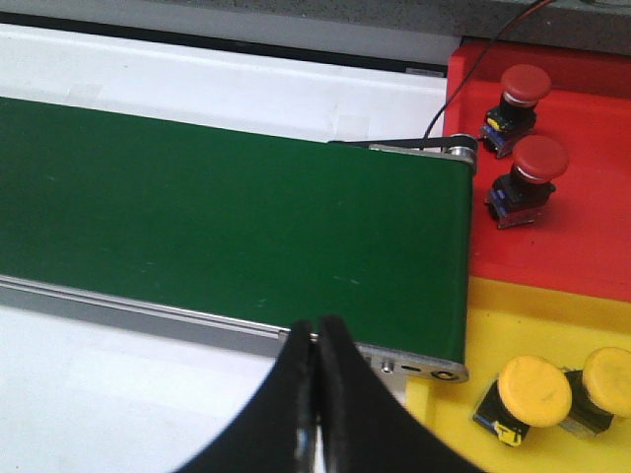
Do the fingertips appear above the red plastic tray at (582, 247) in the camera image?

no

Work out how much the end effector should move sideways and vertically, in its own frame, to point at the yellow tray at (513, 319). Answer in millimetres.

144 mm right / 122 mm down

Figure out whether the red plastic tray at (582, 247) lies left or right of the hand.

right

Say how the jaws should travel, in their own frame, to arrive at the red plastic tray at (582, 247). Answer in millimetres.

211 mm right / 83 mm down / 264 mm forward

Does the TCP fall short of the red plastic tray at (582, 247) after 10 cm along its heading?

yes

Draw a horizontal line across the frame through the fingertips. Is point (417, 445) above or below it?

below

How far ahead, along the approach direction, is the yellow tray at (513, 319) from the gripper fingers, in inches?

8.6 in

